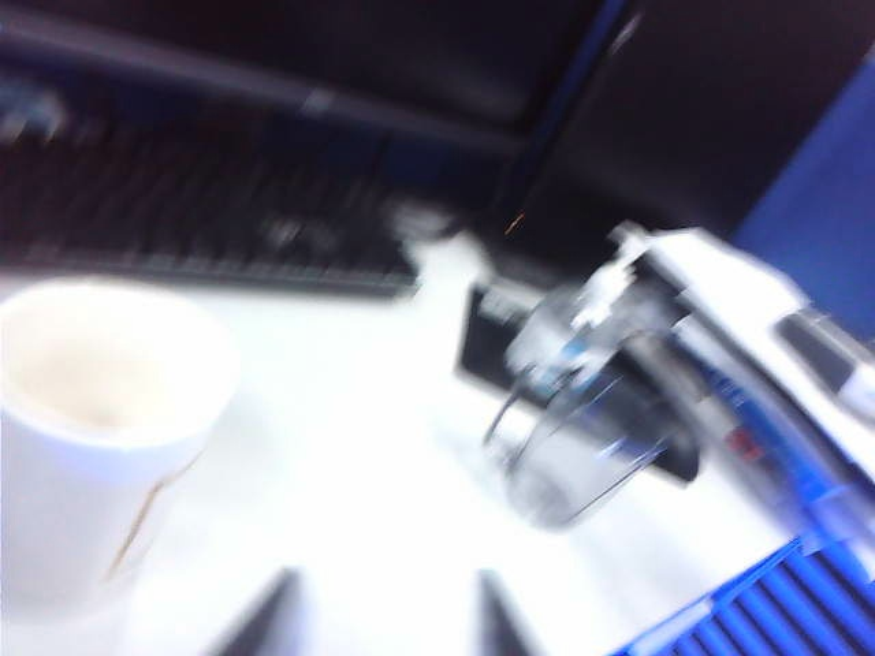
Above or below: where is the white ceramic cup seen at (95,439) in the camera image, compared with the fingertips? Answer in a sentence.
In the camera image, the white ceramic cup seen at (95,439) is above the fingertips.
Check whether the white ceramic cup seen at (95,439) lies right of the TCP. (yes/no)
No
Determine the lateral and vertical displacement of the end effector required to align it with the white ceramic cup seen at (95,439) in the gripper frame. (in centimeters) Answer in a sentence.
To center the white ceramic cup seen at (95,439) on the tool axis, the gripper moves 10.4 cm left and 4.7 cm down.
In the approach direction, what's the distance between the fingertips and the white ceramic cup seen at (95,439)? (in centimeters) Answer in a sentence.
Along the tool axis, the white ceramic cup seen at (95,439) sits beyond the tool tip by 9.0 cm.
